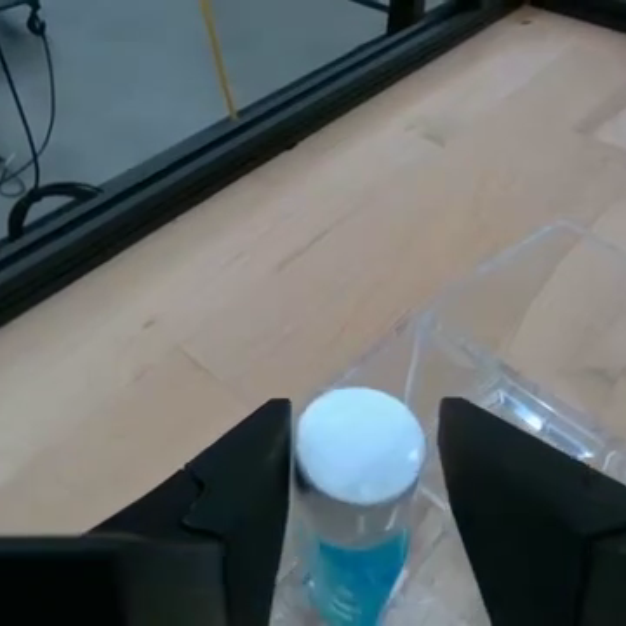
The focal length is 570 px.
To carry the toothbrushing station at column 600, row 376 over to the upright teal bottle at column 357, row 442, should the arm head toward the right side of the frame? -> no
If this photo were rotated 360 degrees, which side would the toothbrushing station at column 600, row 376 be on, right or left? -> right
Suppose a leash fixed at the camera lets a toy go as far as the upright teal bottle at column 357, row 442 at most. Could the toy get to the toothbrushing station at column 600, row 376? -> no
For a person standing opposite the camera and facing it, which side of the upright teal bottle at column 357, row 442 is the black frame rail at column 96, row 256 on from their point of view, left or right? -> right
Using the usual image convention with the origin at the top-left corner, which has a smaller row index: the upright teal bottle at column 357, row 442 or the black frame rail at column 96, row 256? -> the black frame rail
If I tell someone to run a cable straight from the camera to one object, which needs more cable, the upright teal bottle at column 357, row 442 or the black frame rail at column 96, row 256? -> the black frame rail
